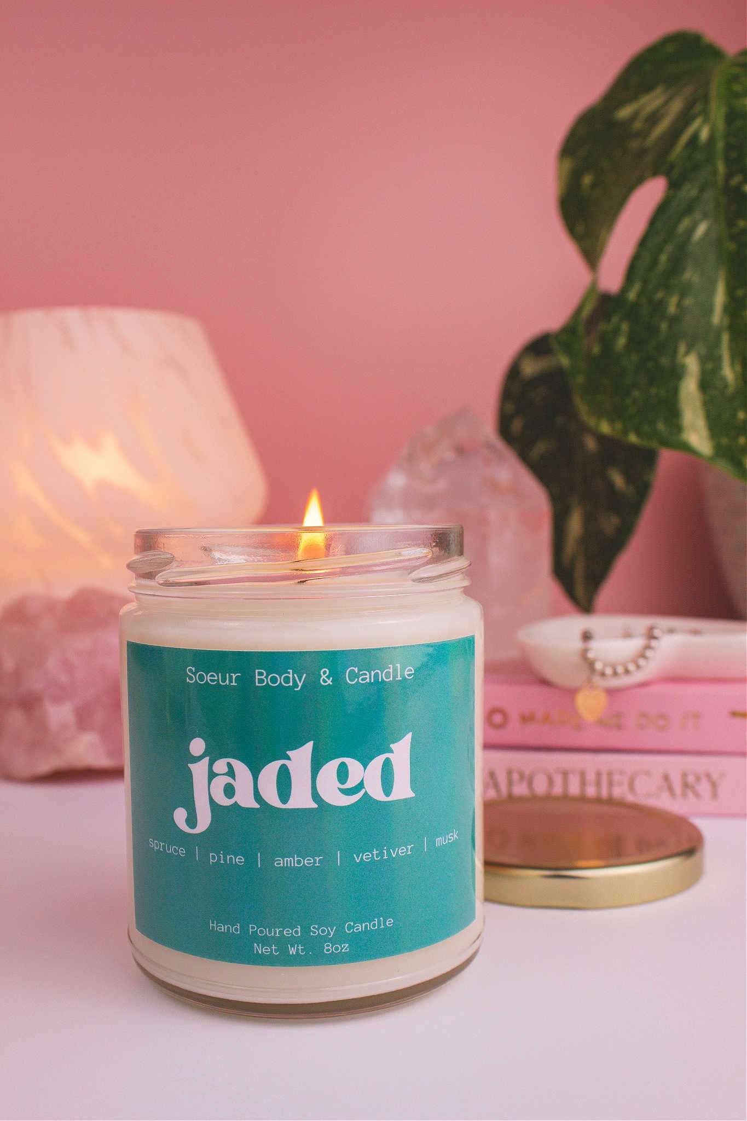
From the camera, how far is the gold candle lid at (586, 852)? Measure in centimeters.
~35 cm
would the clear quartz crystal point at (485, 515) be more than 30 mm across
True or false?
true
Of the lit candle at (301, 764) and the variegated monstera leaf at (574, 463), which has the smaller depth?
the lit candle
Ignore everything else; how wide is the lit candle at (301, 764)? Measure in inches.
~3 in
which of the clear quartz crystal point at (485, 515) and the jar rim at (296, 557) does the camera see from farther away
the clear quartz crystal point
